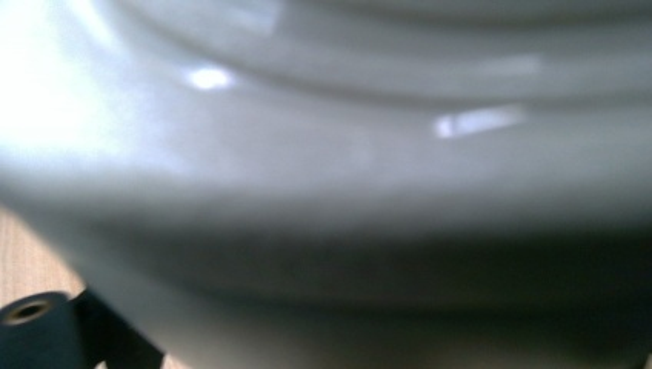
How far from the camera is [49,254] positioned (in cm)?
18.8

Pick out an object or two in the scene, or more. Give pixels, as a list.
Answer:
- tub [331,191]

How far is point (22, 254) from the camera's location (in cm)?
19.0

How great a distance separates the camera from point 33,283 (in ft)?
0.57
